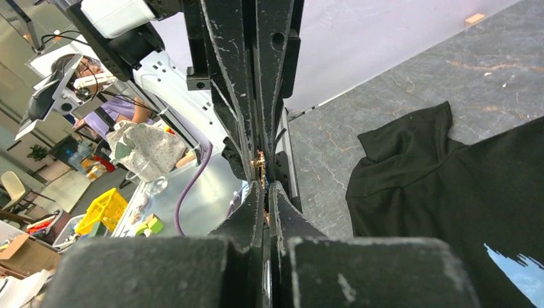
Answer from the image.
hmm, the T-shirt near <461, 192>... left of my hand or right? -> It's right for the T-shirt near <461, 192>.
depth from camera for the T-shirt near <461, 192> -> Maybe 13.8 inches.
